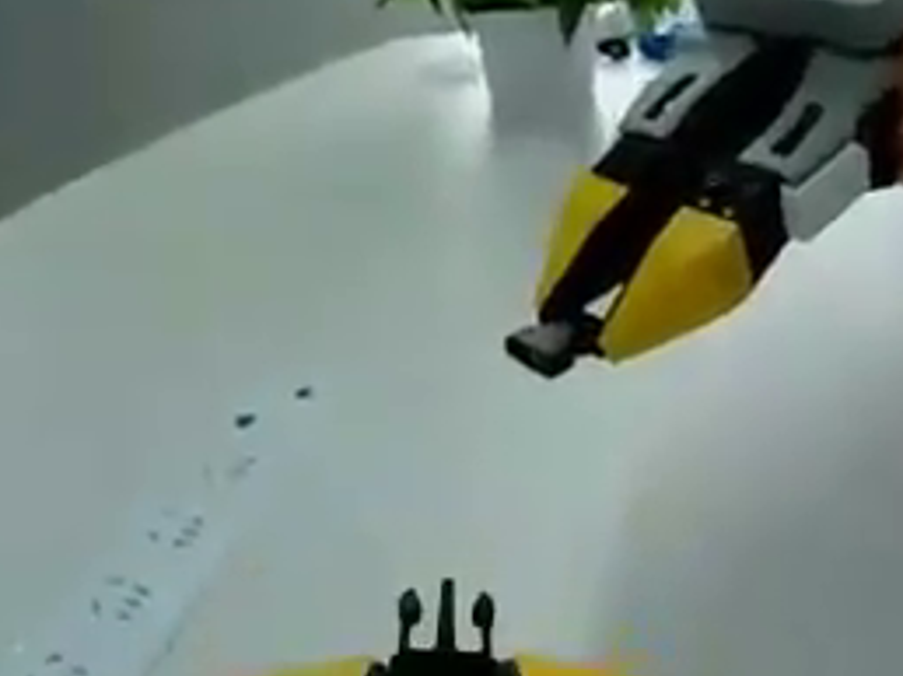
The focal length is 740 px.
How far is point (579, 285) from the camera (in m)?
0.21
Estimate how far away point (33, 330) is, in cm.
48.4
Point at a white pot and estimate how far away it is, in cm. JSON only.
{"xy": [540, 75], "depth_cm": 81.0}
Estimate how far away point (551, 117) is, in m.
0.81
